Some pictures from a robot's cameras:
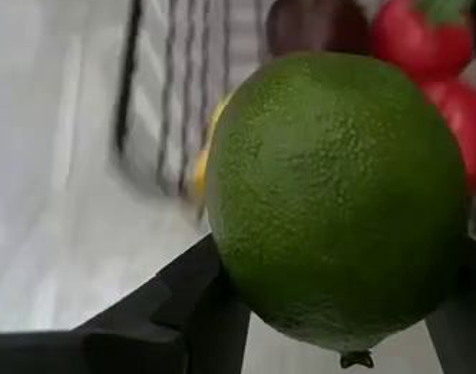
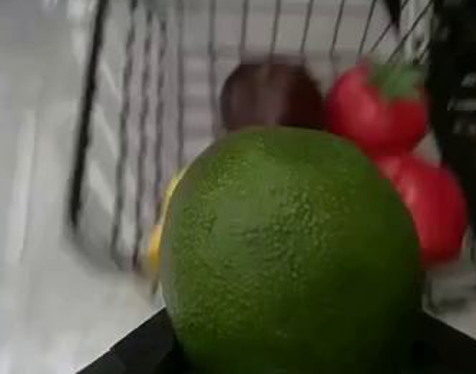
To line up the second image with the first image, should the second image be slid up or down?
up
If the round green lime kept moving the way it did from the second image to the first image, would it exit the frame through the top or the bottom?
the top
